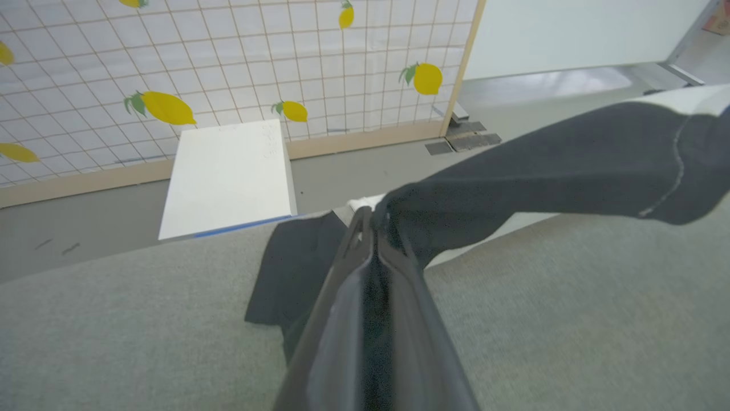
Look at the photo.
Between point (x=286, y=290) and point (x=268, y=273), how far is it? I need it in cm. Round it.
roughly 2 centimetres
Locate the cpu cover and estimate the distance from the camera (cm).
not in the image
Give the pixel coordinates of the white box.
(x=228, y=177)
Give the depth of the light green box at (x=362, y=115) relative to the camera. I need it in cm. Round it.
not in view
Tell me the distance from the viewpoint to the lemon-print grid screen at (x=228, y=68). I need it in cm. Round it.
roughly 53 centimetres
